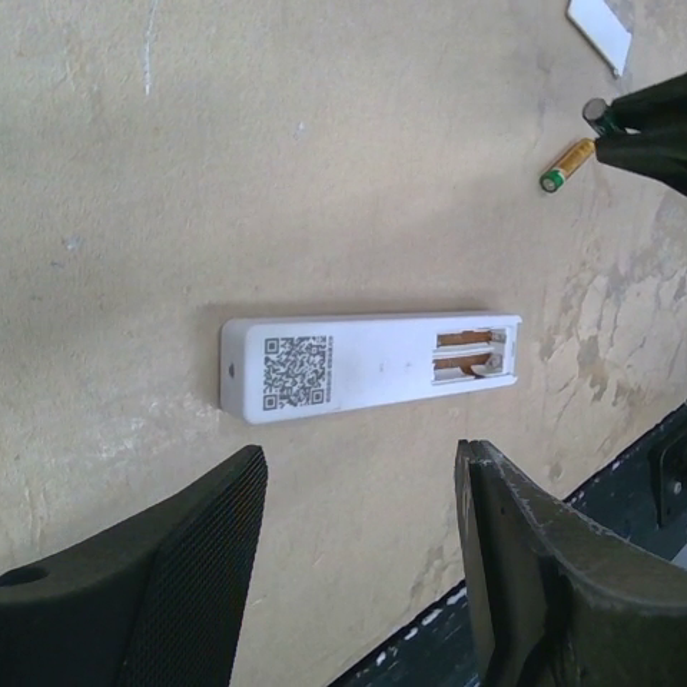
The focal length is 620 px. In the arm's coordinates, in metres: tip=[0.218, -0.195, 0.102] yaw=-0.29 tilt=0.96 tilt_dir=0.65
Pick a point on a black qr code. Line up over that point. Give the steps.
Black qr code: pixel (296, 379)
Going straight down, the gripper lands at: (204, 391)
Offset right in the picture ≈ 0.025 m
Offset up in the picture ≈ 0.004 m
Picture right, in the arm's axes = (cos(yaw), sin(yaw)) = (cos(-0.29), sin(-0.29)) = (0.958, -0.286)
Picture up, in the arm's axes = (-sin(yaw), cos(yaw)) = (0.286, 0.958)
Move = offset right · picture right + offset up · picture up = 0.025 · (0.958, -0.286) + 0.004 · (0.286, 0.958) = (0.025, -0.003) m
Goal = tip + move = (0.218, -0.195) + (0.025, -0.003) = (0.243, -0.198) m
Length of the move = √(0.025² + (-0.003)²) = 0.025 m
Lined up before moving (within 0.02 m)? 0.025 ≥ 0.02, so no
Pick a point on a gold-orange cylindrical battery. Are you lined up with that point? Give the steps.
Gold-orange cylindrical battery: pixel (580, 150)
Going straight down, the gripper lands at: (204, 391)
Offset right in the picture ≈ 0.214 m
Offset up in the picture ≈ 0.111 m
Picture right, in the arm's axes = (cos(yaw), sin(yaw)) = (cos(-0.29), sin(-0.29)) = (0.958, -0.286)
Picture up, in the arm's axes = (-sin(yaw), cos(yaw)) = (0.286, 0.958)
Move = offset right · picture right + offset up · picture up = 0.214 · (0.958, -0.286) + 0.111 · (0.286, 0.958) = (0.237, 0.045) m
Goal = tip + move = (0.218, -0.195) + (0.237, 0.045) = (0.455, -0.150) m
Length of the move = √(0.237² + 0.045²) = 0.241 m
Lined up (within 0.02 m)? 0.241 ≥ 0.02, so no
